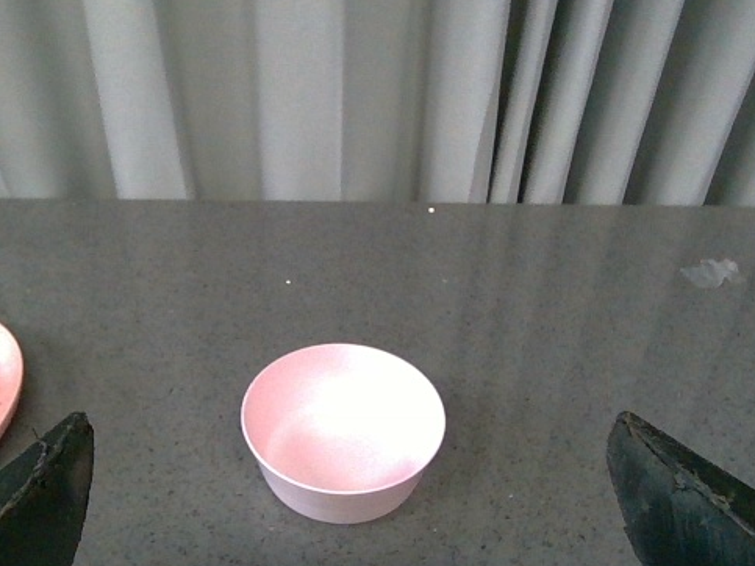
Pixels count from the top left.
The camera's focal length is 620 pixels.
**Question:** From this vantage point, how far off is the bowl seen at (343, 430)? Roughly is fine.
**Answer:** 17 in

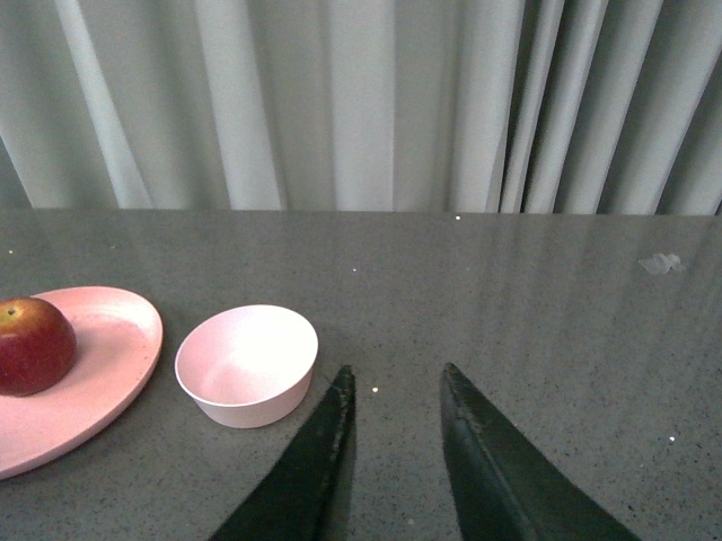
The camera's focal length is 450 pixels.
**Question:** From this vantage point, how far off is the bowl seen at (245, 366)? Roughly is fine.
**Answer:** 17 in

